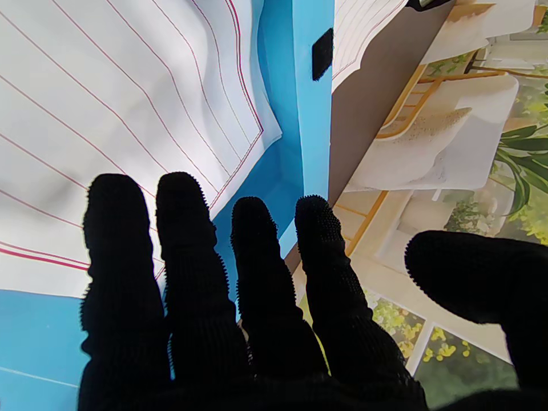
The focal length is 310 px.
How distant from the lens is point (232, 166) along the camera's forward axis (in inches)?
9.67

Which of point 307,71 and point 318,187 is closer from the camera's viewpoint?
point 307,71

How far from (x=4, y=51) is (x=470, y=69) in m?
0.808

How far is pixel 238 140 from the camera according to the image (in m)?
0.237

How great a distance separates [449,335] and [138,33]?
482mm

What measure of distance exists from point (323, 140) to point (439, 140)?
0.439m

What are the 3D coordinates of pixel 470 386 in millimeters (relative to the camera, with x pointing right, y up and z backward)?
(245, -226, -389)

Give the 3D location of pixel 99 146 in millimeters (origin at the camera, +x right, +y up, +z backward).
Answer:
(-76, 26, -135)

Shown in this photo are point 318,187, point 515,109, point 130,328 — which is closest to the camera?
point 130,328

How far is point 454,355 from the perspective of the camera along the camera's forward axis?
16.11 inches

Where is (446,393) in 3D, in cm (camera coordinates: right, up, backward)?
(21.7, -23.7, -39.3)

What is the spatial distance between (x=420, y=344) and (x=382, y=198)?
23.5 centimetres

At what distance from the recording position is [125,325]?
67mm

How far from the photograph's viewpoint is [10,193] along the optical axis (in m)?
0.113

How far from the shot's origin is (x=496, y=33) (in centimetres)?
70.8

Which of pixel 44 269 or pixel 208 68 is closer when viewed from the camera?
pixel 44 269

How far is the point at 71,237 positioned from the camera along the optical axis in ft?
0.466

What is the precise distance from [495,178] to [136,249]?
0.583m

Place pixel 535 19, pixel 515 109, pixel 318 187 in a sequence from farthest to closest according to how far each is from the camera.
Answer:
pixel 535 19 > pixel 515 109 > pixel 318 187

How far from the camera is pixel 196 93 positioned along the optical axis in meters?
0.172

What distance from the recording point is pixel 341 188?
1.882 feet

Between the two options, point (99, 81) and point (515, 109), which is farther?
point (515, 109)

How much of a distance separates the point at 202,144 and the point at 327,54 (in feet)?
0.309
